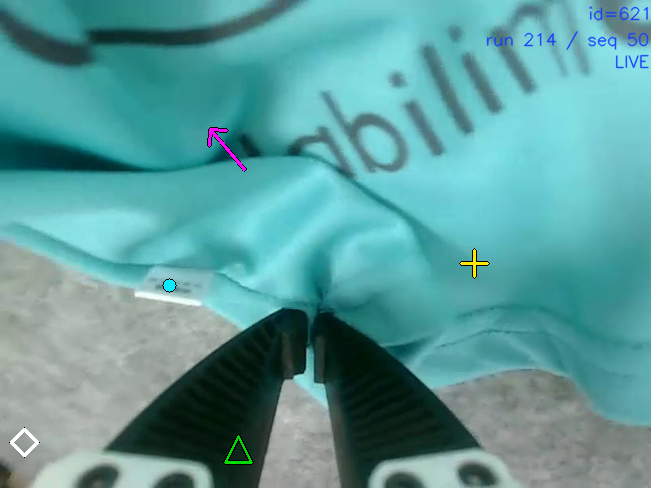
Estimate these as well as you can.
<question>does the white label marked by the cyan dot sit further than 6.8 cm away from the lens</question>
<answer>Yep</answer>
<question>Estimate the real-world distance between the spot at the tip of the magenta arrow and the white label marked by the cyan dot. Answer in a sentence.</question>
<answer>The vector from the spot at the tip of the magenta arrow to the white label marked by the cyan dot has a length of 4.1 cm.</answer>
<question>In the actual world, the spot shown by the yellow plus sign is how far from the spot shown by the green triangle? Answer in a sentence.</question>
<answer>Measured point to point, the spot shown by the yellow plus sign and the spot shown by the green triangle are 6.3 cm apart.</answer>
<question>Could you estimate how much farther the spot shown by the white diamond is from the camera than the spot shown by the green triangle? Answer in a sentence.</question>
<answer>Subtracting the depth of the spot shown by the green triangle from that of the spot shown by the white diamond gives 11.4 cm.</answer>
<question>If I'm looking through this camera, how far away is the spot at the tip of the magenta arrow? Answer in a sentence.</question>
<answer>From the lens, the spot at the tip of the magenta arrow is about 9.8 cm away.</answer>
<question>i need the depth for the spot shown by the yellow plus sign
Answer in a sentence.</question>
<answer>The estimated depth of the spot shown by the yellow plus sign from the camera is 10.6 cm.</answer>
